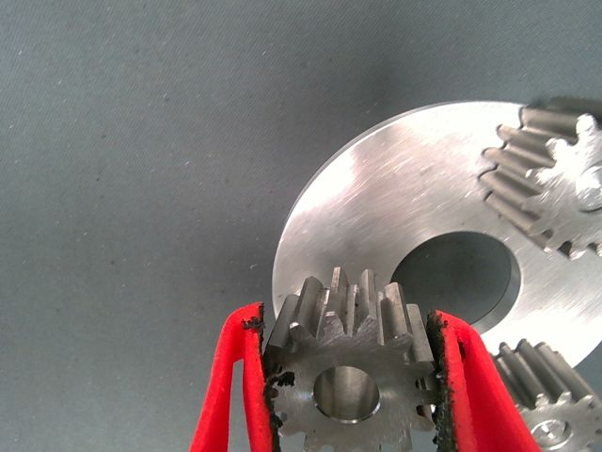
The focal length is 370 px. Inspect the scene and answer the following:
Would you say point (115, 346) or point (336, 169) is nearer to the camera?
point (336, 169)

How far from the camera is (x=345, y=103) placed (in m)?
0.121

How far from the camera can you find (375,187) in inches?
5.01

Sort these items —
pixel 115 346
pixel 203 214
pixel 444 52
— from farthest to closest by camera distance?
pixel 115 346 → pixel 203 214 → pixel 444 52

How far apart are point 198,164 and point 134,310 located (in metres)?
0.071

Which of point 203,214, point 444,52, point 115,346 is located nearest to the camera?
point 444,52

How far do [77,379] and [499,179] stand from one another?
0.641ft

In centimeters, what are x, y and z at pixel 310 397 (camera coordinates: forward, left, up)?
(8.5, -0.1, -3.9)

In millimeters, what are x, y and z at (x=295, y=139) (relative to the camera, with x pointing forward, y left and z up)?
(125, 4, 31)

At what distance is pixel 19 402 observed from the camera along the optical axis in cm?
17.5

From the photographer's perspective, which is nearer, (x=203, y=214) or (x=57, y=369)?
(x=203, y=214)

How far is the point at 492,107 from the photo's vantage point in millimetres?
115

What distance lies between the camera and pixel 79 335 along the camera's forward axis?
15.9 centimetres

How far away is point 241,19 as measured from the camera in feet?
0.365

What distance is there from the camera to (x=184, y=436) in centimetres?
18.4

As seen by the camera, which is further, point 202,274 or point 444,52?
point 202,274

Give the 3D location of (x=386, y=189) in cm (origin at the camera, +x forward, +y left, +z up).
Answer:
(12.7, -2.7, 1.4)

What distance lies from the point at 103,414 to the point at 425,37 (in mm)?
213

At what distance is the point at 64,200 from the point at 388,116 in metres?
0.120

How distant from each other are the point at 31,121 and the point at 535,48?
0.167 meters

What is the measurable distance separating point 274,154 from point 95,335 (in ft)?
0.369

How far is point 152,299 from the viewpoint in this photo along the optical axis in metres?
0.151

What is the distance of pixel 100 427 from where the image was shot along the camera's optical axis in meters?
0.181
